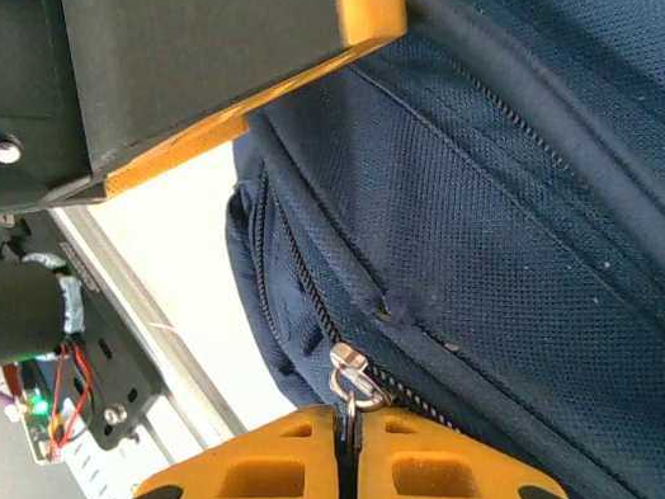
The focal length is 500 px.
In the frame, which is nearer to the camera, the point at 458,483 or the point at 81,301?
the point at 458,483

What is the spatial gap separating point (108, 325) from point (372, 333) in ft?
0.841

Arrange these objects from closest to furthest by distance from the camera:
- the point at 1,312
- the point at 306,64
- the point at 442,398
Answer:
1. the point at 306,64
2. the point at 442,398
3. the point at 1,312

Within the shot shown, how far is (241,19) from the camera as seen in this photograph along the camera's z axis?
0.062m

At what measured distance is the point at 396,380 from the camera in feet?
0.295

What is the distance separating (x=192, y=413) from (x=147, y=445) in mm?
49

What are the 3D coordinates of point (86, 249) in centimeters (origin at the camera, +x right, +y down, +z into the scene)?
(-15.7, 0.0, 32.2)

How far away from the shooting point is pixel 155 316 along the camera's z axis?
30.3cm

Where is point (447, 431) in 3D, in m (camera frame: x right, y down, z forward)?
(0.018, 0.029, 0.077)

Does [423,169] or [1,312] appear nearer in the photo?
[423,169]

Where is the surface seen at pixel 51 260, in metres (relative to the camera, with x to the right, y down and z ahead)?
(-0.178, 0.007, 0.320)

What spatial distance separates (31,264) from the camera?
1.033 ft

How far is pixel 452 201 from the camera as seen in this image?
3.79 inches

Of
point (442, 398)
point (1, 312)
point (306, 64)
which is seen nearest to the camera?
point (306, 64)

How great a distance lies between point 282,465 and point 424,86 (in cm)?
7.5

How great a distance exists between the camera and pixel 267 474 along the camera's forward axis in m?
0.073

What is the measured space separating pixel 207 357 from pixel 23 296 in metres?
0.117

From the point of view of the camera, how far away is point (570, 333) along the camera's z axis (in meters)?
0.083

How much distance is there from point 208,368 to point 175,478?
225 mm

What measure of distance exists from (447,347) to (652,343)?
3.4 cm

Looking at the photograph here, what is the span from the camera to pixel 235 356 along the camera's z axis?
27.1 cm

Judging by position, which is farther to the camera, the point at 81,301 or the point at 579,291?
the point at 81,301

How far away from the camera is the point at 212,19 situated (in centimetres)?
6.2
